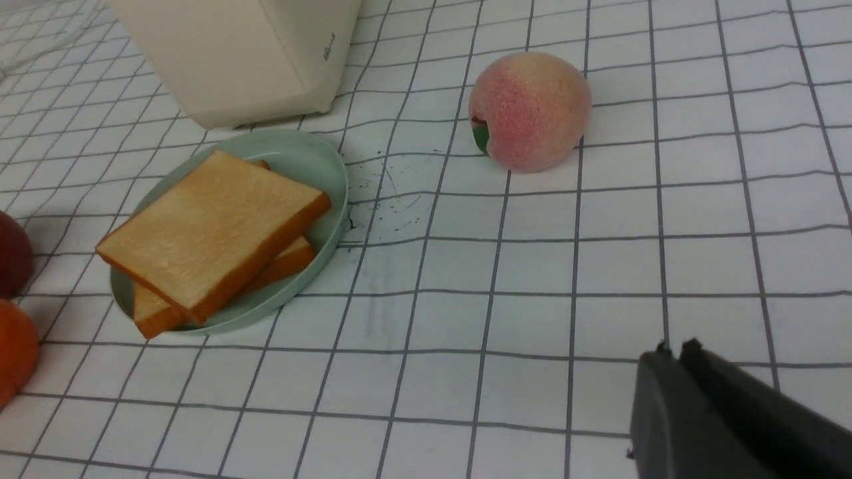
* **the bread width estimate (meters):** 0.115
